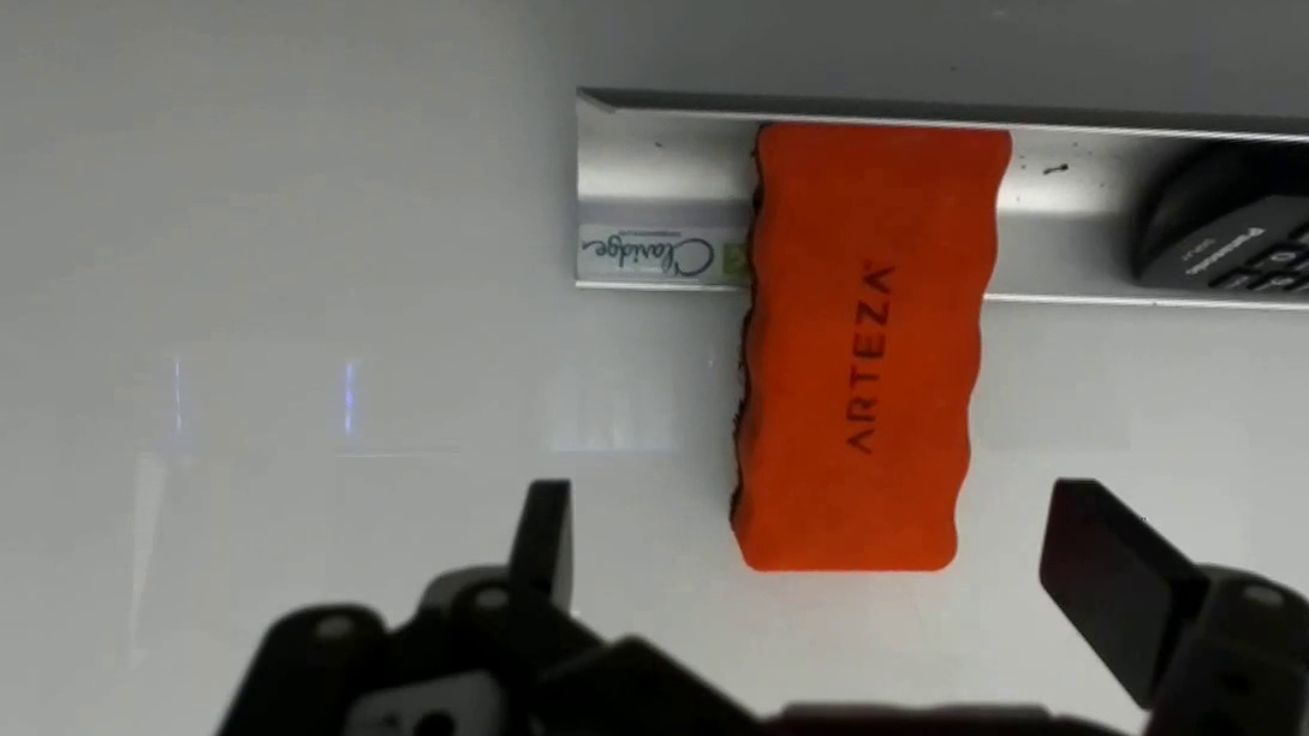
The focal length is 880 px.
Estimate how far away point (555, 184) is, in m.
0.26
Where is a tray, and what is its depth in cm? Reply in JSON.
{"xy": [656, 176], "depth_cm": 23.6}
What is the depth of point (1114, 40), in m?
0.25
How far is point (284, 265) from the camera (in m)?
0.26
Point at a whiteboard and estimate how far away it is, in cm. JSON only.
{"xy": [225, 215], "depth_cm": 25.6}
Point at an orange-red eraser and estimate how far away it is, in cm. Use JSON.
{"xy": [868, 349], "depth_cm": 20.5}
